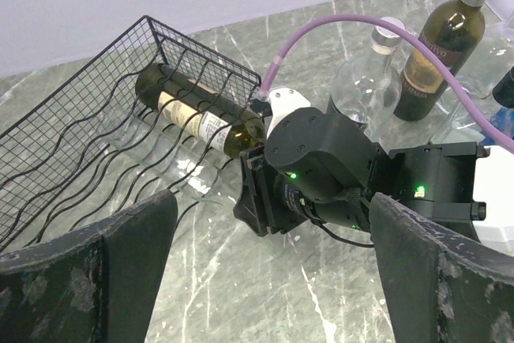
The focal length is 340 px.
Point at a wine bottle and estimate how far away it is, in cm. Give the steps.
Pixel: (170, 92)
Endpoints: (188, 132), (212, 89)
Span in pixels = √((212 − 188)² + (132 − 89)²) = 49 px
Real span ≈ 7.3 cm
Depth = focal length × real span / span in pixels = 340 × 7.3 / 49 = 50.7 cm
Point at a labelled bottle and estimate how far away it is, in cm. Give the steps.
Pixel: (365, 82)
Endpoints: (344, 64), (398, 95)
Span in pixels = √((398 − 344)² + (95 − 64)²) = 62 px
Real span ≈ 8.3 cm
Depth = focal length × real span / span in pixels = 340 × 8.3 / 62 = 45.5 cm
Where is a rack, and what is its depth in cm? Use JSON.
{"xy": [49, 180], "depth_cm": 51.4}
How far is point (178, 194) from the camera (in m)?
0.514
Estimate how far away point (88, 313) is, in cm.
8.0
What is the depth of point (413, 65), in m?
0.501
